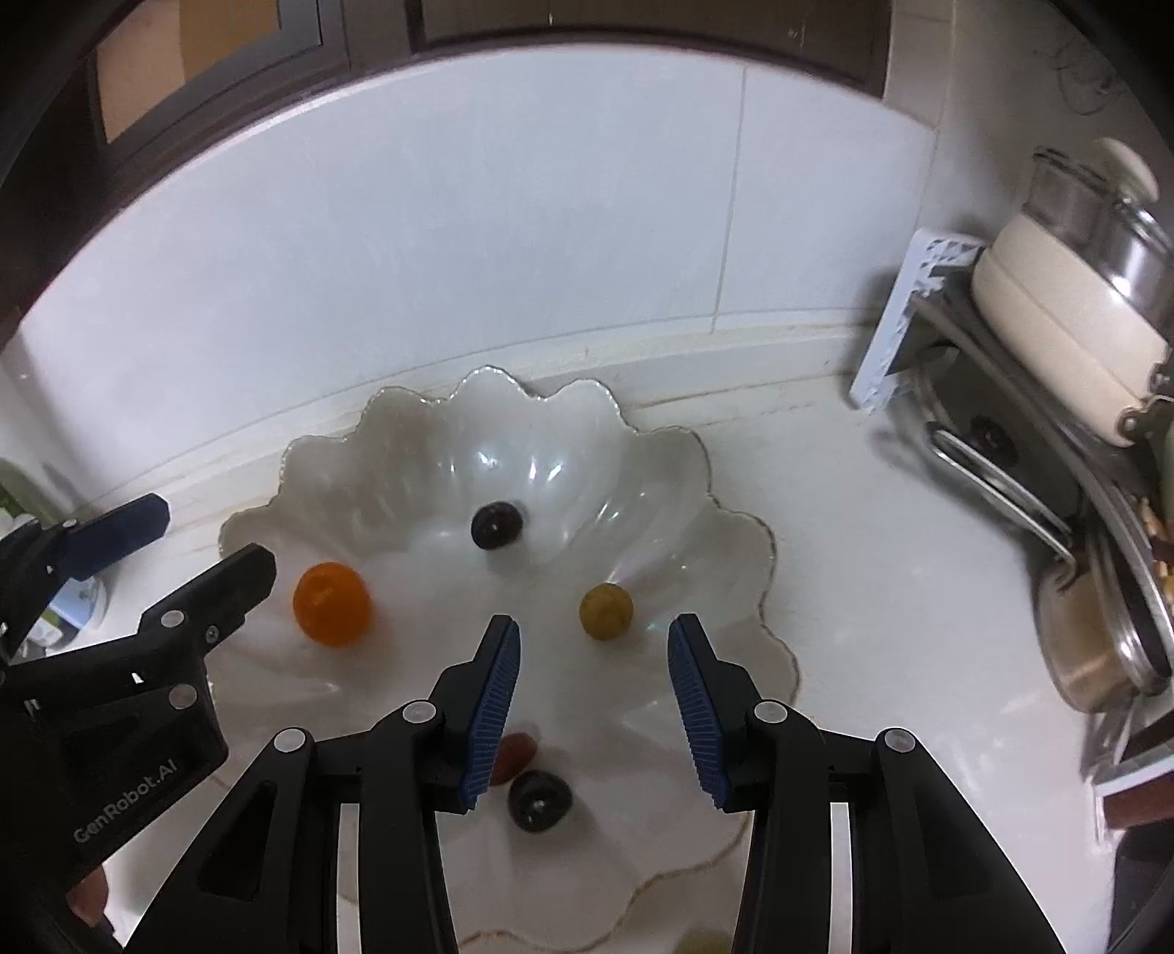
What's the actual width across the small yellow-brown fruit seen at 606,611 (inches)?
1.1 inches.
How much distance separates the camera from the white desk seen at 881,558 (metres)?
0.253 metres.
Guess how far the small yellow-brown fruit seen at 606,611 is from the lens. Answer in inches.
8.4 inches.
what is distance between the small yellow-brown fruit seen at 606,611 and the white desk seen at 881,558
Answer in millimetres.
189 millimetres.
